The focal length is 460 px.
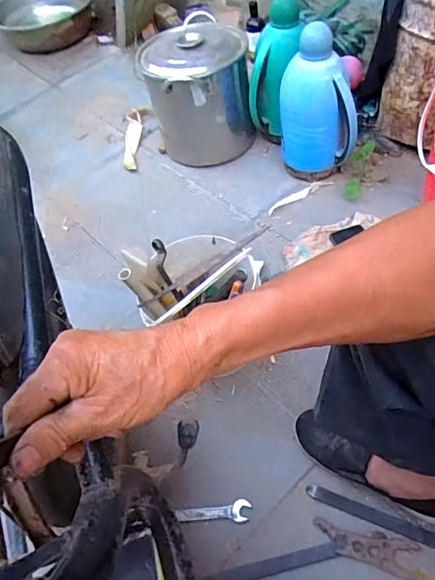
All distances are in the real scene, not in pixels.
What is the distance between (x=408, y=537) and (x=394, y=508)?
44 mm

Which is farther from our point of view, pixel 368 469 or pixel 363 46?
pixel 363 46

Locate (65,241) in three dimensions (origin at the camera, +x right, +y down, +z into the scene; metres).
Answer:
(-0.371, -0.119, 1.164)

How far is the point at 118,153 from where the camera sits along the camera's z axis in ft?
4.536

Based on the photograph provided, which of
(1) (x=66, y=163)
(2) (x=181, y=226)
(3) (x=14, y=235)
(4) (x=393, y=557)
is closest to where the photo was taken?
(3) (x=14, y=235)

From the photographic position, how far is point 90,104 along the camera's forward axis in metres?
1.625

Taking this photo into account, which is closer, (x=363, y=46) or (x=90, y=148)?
(x=90, y=148)

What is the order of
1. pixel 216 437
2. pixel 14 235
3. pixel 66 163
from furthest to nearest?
pixel 66 163 → pixel 216 437 → pixel 14 235

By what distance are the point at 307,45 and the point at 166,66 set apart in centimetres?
33.9

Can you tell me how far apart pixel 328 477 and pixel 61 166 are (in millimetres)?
1126

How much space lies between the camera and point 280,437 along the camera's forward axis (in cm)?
79.5

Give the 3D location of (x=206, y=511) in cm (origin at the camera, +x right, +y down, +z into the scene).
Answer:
(-1.7, 35.6, 73.4)

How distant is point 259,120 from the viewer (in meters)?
1.237

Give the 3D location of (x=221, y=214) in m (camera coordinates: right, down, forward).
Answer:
(0.012, -0.185, 1.144)

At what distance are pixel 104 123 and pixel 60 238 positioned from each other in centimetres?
53.5

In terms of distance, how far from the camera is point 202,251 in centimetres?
83.0

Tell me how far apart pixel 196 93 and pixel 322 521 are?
3.145 ft

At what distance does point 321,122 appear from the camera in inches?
40.33

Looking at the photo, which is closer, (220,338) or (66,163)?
(220,338)

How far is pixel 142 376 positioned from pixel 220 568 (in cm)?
55.5

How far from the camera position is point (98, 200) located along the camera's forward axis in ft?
4.031

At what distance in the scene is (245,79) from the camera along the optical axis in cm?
113.3

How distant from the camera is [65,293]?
1.051 meters
